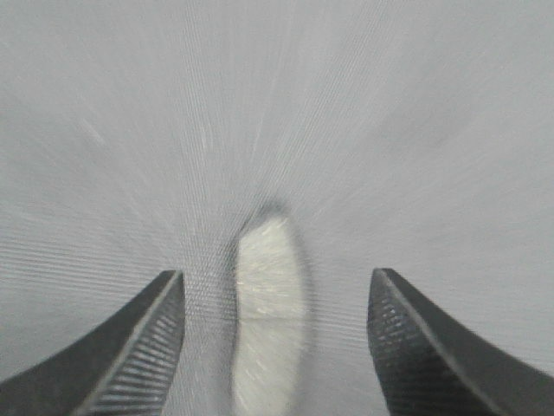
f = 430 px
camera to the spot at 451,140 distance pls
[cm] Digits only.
24.4
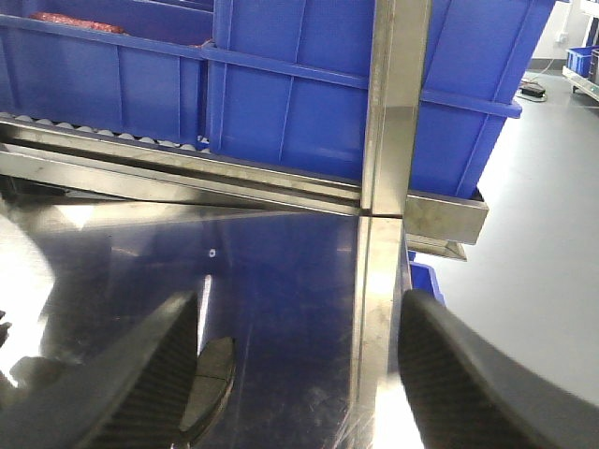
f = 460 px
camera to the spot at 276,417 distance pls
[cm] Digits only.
38.4
